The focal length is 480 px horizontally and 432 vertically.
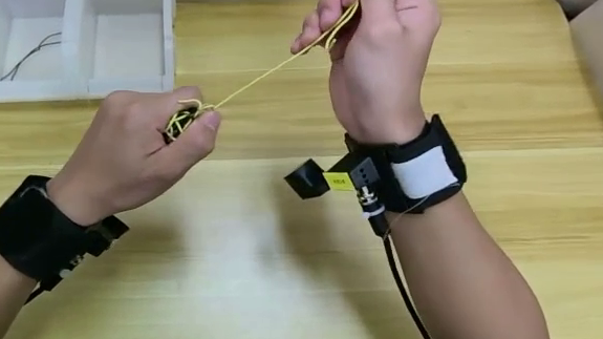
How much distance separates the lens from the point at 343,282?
0.53 metres

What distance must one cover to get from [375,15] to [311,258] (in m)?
0.31

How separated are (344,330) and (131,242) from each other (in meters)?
0.25

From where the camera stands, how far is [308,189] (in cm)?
36.3

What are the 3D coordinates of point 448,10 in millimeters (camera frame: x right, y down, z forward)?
(195, -239, 699)

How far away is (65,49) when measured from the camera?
0.52 m

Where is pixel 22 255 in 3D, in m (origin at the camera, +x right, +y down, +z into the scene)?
(-0.179, 0.062, 0.284)

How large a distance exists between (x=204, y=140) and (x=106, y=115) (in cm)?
6.7

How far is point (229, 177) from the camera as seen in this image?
1.823ft

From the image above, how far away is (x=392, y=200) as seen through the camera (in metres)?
0.35

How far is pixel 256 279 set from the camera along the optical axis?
515 mm

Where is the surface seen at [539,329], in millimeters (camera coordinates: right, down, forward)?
(162, 124, 384)

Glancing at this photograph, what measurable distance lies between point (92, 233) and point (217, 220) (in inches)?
8.89

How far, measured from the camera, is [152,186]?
301mm

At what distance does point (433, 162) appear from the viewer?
328 mm

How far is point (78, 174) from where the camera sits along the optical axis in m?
0.30
